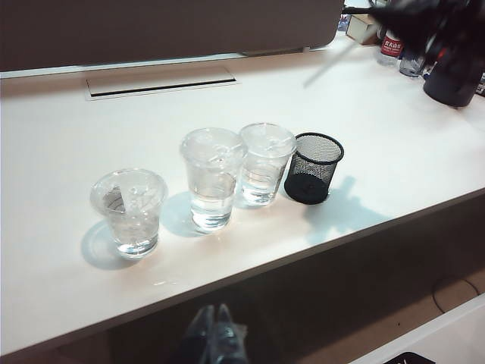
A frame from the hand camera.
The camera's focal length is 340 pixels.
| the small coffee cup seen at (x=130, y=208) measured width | 8 centimeters. |
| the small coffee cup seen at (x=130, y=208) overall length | 12 centimeters. |
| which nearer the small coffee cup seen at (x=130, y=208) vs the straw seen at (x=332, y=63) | The small coffee cup. |
